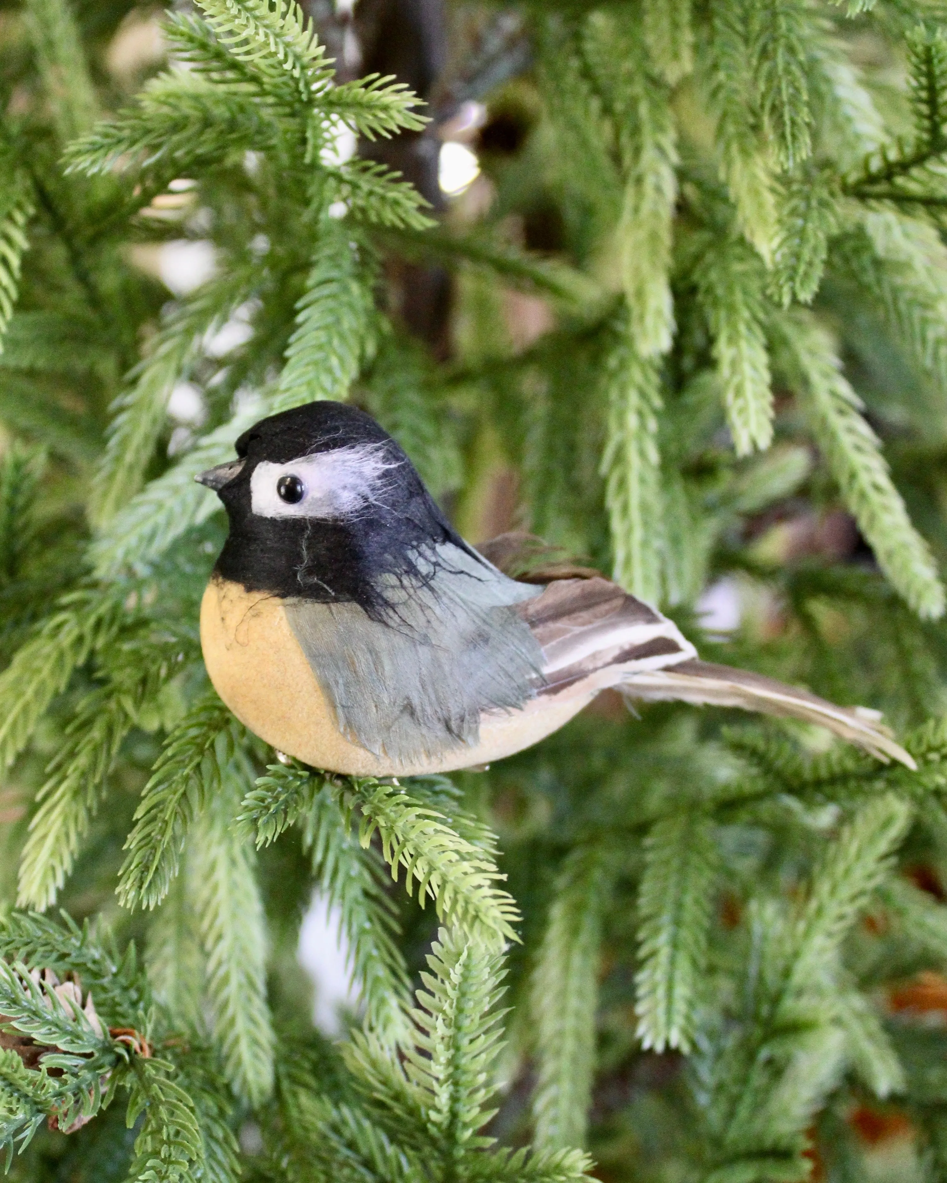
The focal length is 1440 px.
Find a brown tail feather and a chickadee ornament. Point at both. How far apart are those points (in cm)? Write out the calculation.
Brown tail feather: at (764, 702), depth ~ 28.2 cm
Chickadee ornament: at (421, 621), depth ~ 24.8 cm
Difference across the image ~ 6.8 cm
Depth difference = 28.2 - 24.8 = 3.4 cm
Distance = sqrt(difference across the image**2 + depth difference**2) = sqrt(6.8**2 + 3.4**2) = 7.6 cm
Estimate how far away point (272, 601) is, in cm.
24.8
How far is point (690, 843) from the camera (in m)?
0.313
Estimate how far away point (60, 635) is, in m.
0.286
